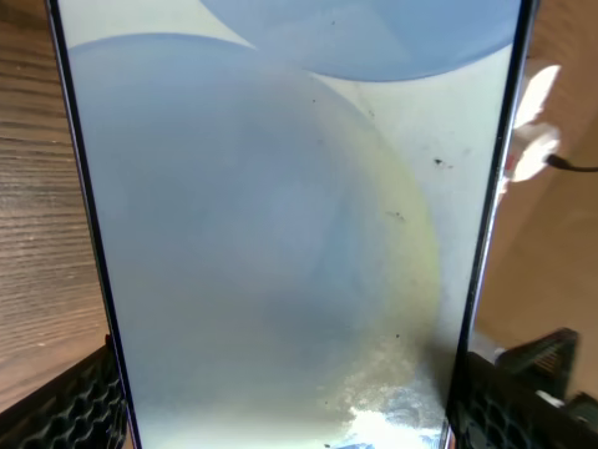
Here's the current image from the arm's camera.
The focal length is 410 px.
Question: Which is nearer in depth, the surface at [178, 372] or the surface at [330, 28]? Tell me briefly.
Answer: The surface at [330, 28] is the nearer one.

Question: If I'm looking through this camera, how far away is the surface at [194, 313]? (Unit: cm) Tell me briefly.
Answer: 8.1 cm, roughly.

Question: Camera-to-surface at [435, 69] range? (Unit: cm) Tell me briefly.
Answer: Roughly 6.6 cm.

